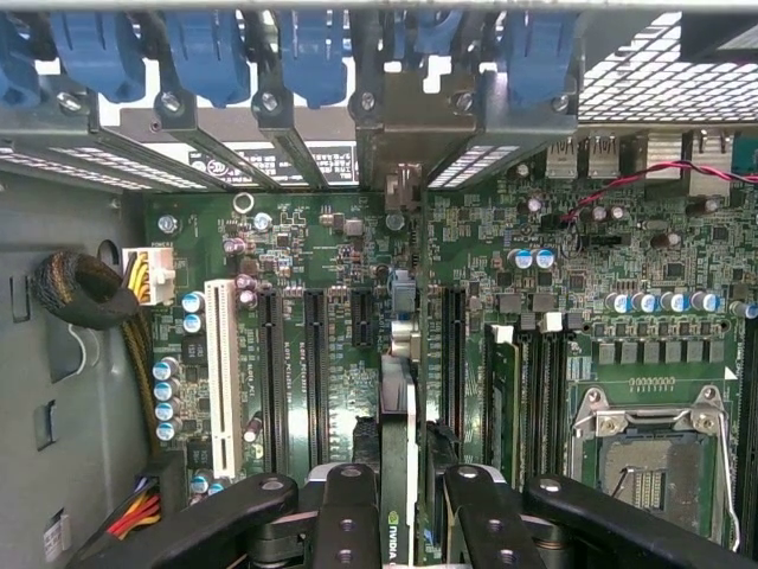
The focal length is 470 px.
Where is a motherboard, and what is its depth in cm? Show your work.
Position in the image: (572, 344)
Endpoints: (152, 321), (744, 364)
Size in pixels = √((744 - 152)² + (364 - 321)²) = 594 px
Real size ≈ 27.5 cm
Distance = focal length × real size / size in pixels = 470 × 27.5 / 594 = 21.8 cm
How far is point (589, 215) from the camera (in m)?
0.204
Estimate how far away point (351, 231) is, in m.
0.206
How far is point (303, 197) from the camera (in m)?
0.206
